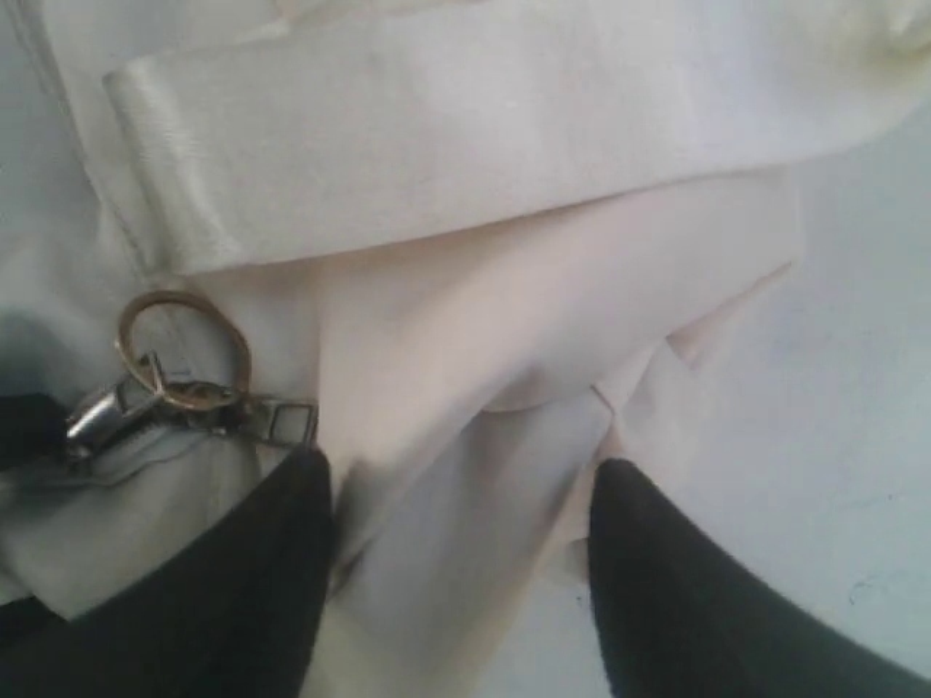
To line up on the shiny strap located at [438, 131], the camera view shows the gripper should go up.
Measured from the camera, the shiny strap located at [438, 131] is twelve centimetres away.
